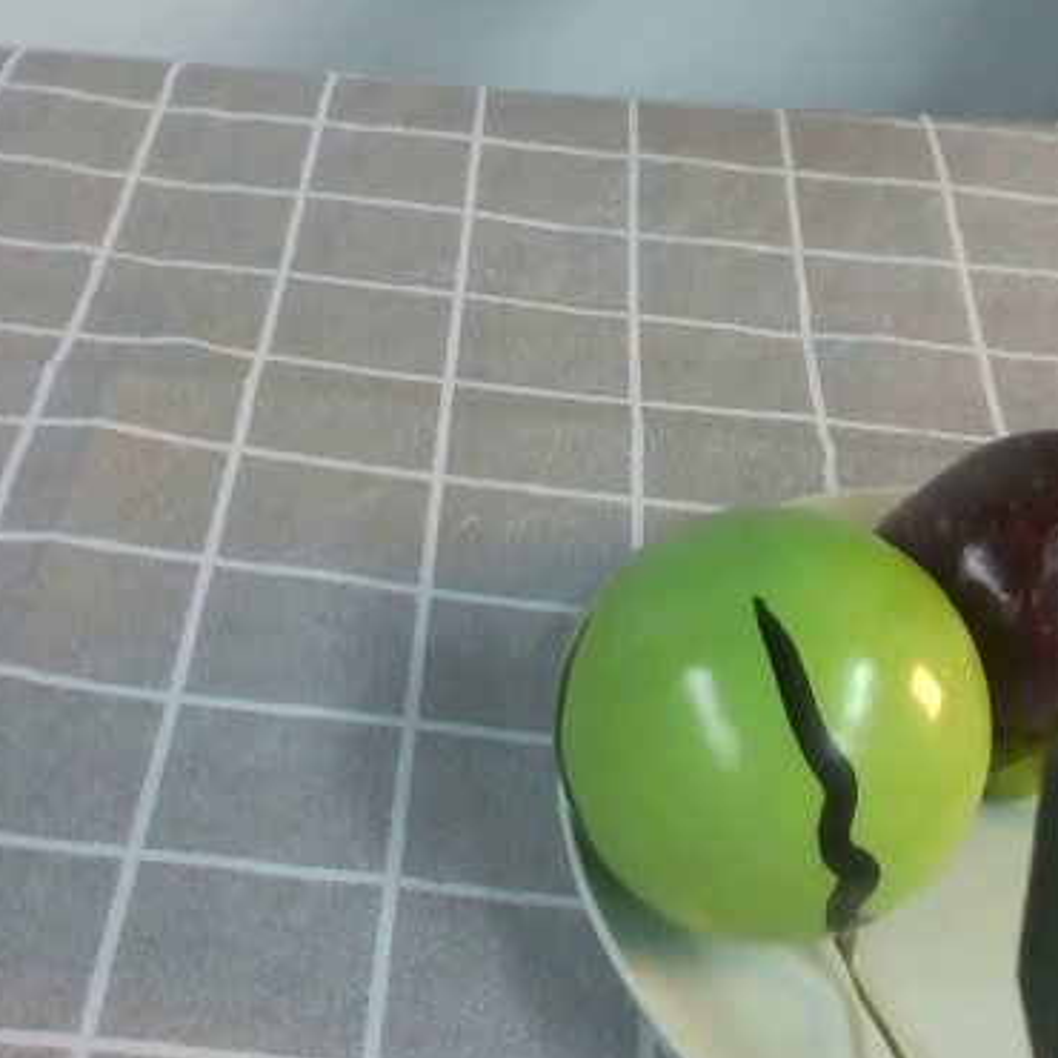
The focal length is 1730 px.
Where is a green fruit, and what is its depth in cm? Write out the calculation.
Location: (773, 730)
Edges: (560, 694), (988, 755)
Size in pixels = sqrt((988 - 560)^2 + (755 - 694)^2) = 432 px
Physical size ≈ 7.4 cm
Distance from the camera = focal length * physical size / size in pixels = 1730 * 7.4 / 432 = 29.6 cm
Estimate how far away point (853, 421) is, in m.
0.451
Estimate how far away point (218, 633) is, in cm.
37.4
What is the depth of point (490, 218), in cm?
50.9
